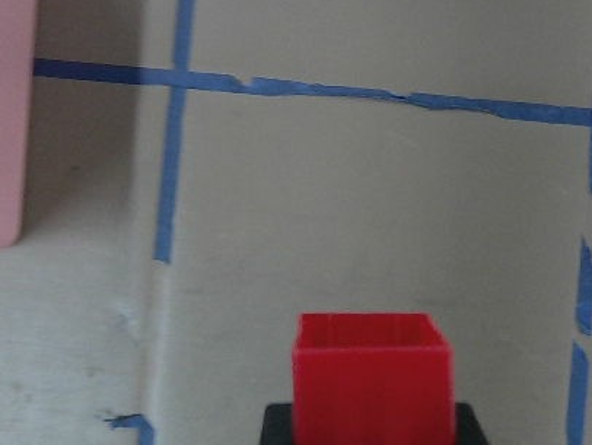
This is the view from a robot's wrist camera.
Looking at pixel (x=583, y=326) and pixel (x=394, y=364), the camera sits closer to pixel (x=394, y=364).
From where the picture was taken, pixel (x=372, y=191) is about 377 mm away.
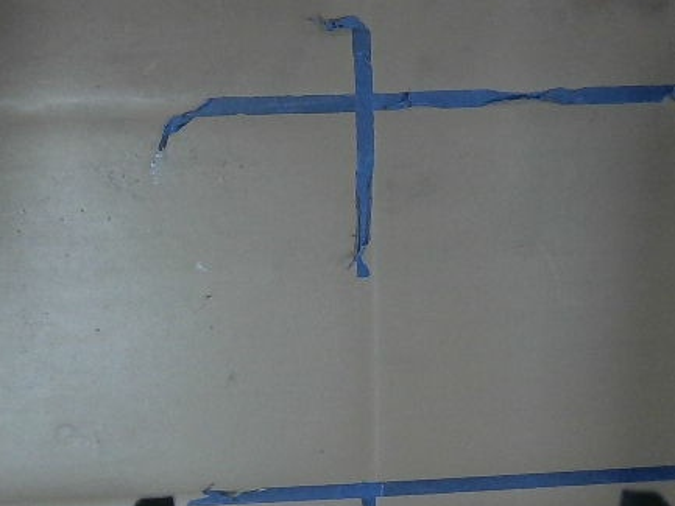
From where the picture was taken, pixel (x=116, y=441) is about 444 mm away.
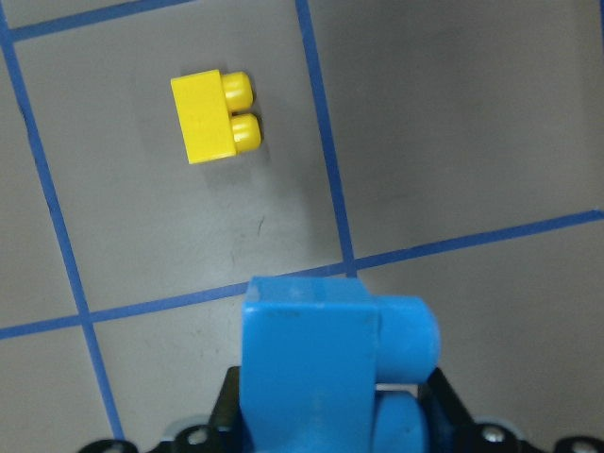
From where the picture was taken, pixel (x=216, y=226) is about 378 mm away.
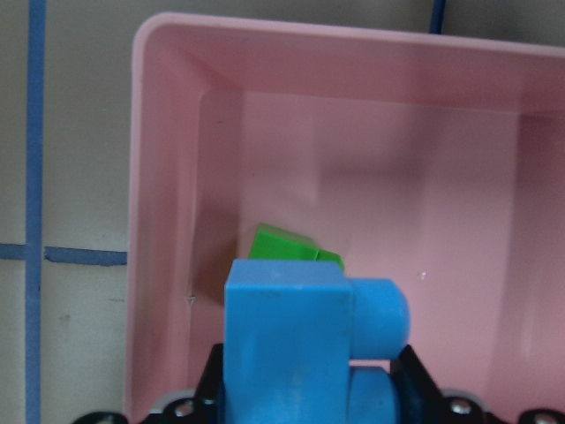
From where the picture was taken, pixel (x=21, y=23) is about 250 mm away.
